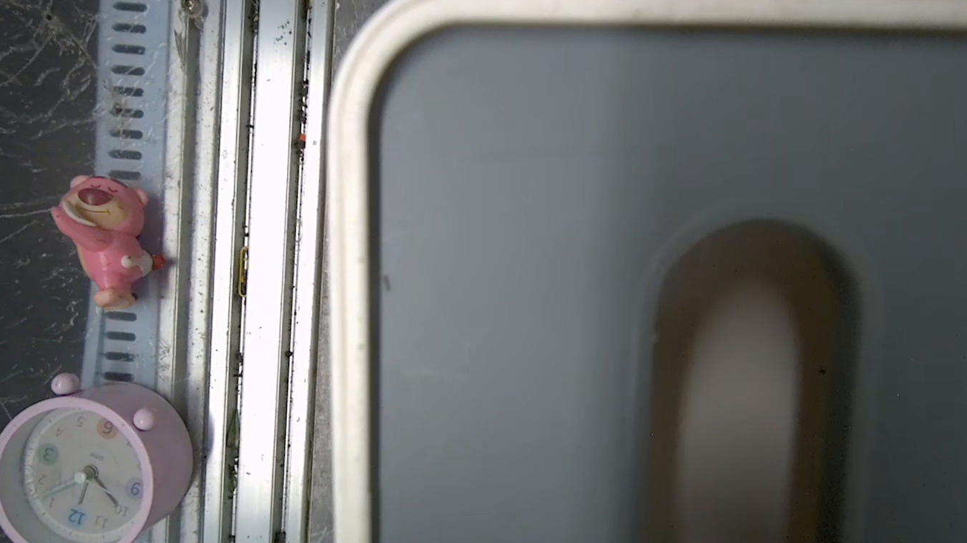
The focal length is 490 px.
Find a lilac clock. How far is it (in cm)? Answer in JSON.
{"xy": [91, 464], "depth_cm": 25.9}
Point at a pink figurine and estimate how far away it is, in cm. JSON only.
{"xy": [100, 212], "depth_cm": 24.6}
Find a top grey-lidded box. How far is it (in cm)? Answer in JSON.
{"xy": [965, 125], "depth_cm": 6.6}
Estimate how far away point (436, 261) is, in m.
0.069
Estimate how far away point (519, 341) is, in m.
0.071
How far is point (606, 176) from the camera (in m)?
0.067
